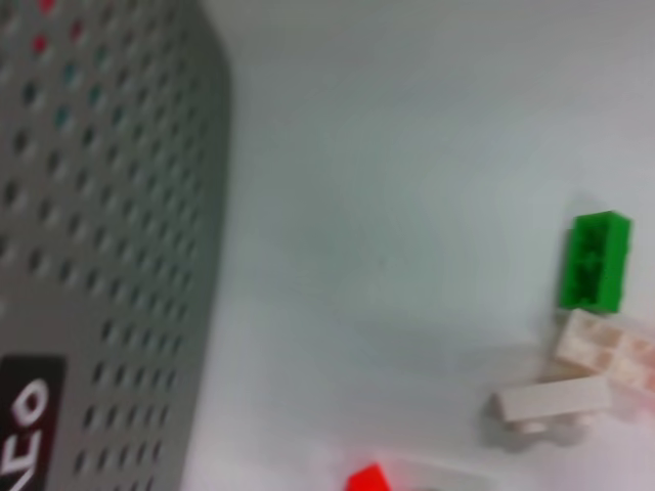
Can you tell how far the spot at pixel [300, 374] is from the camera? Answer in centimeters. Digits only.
22
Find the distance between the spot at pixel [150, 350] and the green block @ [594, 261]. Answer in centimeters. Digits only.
14
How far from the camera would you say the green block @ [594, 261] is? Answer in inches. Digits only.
8
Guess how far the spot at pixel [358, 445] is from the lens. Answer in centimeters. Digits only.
21
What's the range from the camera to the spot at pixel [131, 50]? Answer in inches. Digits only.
6
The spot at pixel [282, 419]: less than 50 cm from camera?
yes
